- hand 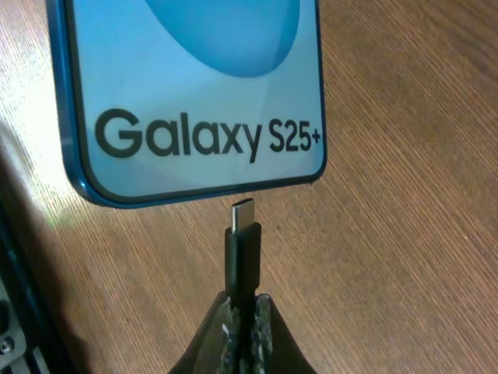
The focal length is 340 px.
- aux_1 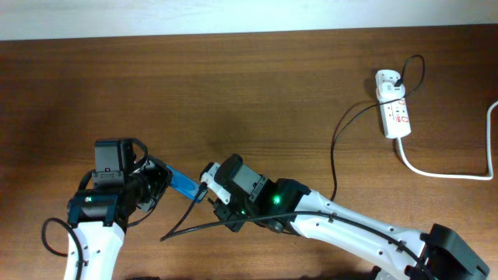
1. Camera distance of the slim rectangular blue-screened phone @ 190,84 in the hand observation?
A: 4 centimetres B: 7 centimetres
B
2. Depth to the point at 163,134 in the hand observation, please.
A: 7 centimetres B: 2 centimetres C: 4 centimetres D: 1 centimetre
A
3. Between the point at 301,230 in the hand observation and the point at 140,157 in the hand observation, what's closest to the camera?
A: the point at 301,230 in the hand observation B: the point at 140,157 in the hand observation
B
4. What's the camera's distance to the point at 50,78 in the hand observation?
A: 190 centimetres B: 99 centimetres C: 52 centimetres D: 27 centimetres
D
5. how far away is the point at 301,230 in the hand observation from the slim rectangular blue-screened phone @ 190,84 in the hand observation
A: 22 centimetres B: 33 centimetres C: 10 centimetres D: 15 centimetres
D
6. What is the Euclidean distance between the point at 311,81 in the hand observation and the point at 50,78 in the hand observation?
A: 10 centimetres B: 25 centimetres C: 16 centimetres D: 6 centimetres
B
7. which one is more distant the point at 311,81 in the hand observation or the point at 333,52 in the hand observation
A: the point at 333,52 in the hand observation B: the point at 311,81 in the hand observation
A
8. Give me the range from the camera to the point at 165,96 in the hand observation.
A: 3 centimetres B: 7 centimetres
B
